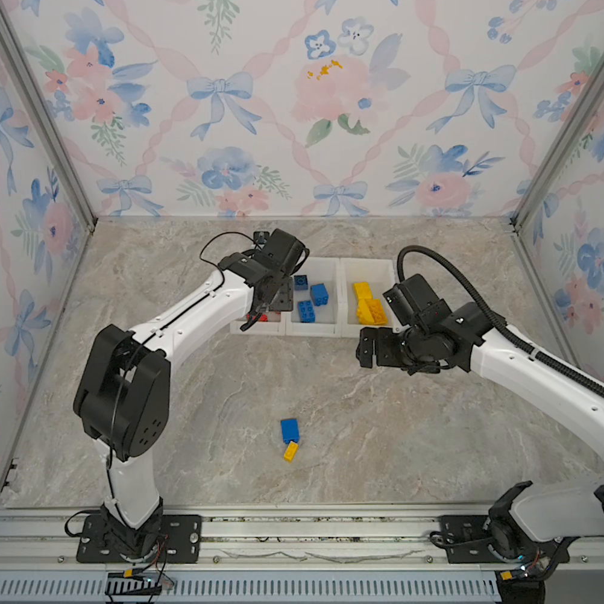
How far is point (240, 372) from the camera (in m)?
0.952
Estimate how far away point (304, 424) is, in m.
0.881
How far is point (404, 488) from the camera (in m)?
0.810
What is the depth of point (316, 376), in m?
0.953
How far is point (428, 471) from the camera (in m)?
0.829
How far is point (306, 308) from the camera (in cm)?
103.1
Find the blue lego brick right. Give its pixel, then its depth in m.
(319, 292), 1.052 m
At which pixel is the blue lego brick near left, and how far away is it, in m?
(307, 314), 1.018 m
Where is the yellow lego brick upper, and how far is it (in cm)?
(364, 292), 106.0 cm
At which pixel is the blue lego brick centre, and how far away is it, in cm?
(291, 430), 87.0 cm
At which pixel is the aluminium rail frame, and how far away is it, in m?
(265, 557), 0.744 m
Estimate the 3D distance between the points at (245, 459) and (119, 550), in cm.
24.8
